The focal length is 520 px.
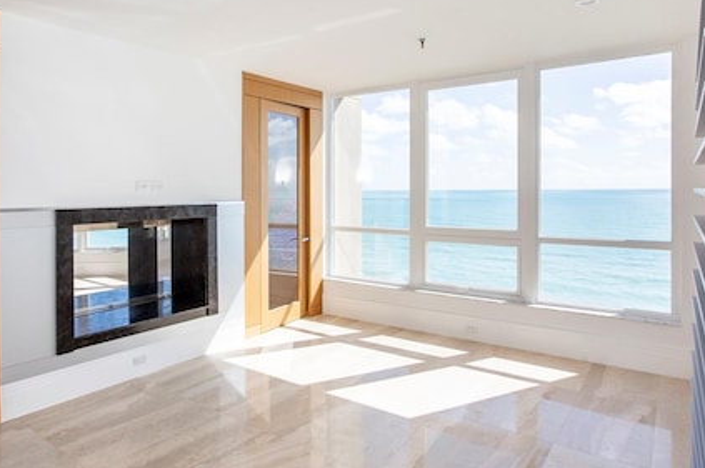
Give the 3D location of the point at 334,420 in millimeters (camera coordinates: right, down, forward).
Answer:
(-133, 1170, 3372)

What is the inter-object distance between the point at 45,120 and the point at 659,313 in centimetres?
491

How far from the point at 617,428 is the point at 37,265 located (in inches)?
151

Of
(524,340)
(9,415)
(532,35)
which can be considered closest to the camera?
(9,415)

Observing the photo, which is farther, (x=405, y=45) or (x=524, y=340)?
(x=524, y=340)

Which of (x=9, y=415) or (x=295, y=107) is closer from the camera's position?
(x=9, y=415)

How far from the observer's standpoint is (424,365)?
445cm

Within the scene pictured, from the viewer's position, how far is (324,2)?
310 centimetres

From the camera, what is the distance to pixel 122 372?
3.85 metres

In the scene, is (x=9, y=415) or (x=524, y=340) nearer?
(x=9, y=415)

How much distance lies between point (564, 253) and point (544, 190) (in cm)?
59

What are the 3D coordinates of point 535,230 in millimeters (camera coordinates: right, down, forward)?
(1651, -47, 4973)

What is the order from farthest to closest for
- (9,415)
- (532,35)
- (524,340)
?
1. (524,340)
2. (532,35)
3. (9,415)

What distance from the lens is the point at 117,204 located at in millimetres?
3786

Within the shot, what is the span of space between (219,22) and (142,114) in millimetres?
1076

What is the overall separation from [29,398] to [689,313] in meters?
4.81

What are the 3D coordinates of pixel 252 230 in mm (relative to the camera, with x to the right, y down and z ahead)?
(-1003, -39, 5047)

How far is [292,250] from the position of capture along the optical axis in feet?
18.7

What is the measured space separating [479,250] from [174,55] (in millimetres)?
3414

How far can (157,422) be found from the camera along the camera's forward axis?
10.6 ft

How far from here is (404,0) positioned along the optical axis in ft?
10.3

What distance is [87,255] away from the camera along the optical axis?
12.0ft

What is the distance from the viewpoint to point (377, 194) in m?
6.00
